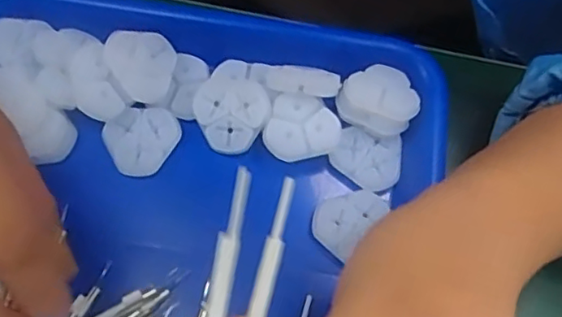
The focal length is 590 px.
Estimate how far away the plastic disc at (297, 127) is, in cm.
28.9
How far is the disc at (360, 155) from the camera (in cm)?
29.5
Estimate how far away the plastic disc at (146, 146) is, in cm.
29.2
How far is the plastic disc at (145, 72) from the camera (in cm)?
29.2
